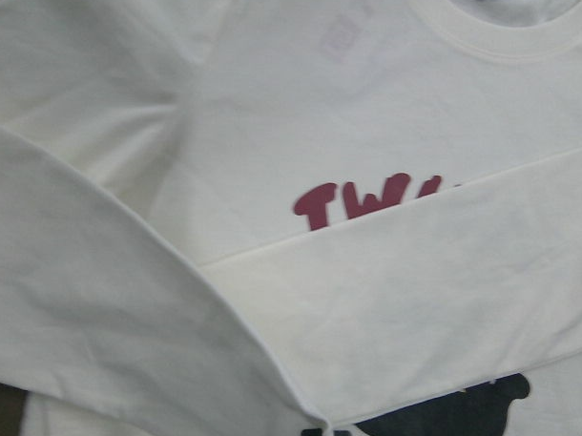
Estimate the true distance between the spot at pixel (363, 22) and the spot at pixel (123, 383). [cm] Taking depth into account, the spot at pixel (363, 22) and the spot at pixel (123, 383) are 26.1cm apart.
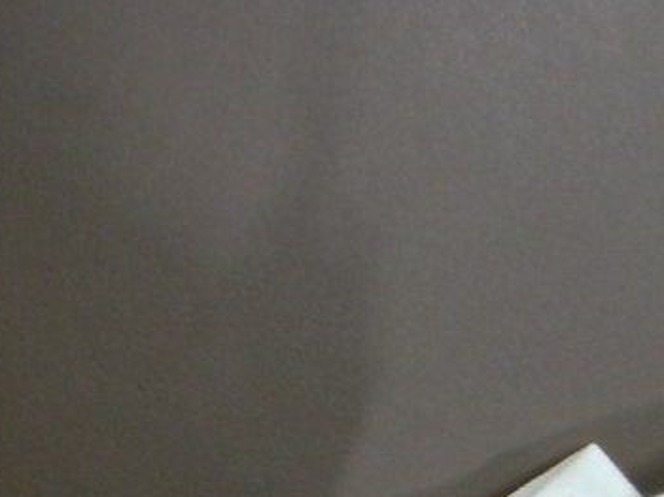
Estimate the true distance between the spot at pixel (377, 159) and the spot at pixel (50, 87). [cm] Taking depth into account, the spot at pixel (377, 159) and the spot at pixel (50, 87) are 6.2cm apart.
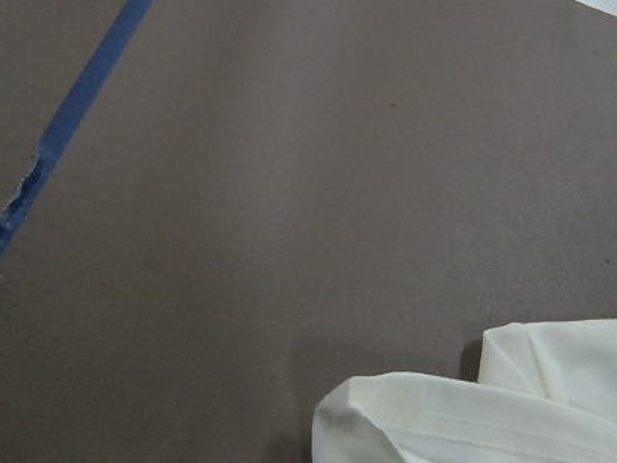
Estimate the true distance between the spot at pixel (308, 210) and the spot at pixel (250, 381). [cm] Taking depth into account, the spot at pixel (308, 210) and the spot at pixel (250, 381) are 7.1cm apart.
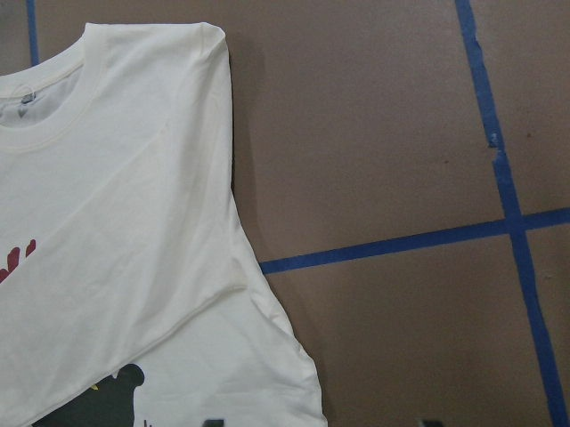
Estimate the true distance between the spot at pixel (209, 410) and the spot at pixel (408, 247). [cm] Taking depth into account, the spot at pixel (209, 410) and the spot at pixel (408, 247) are 19.9cm apart.
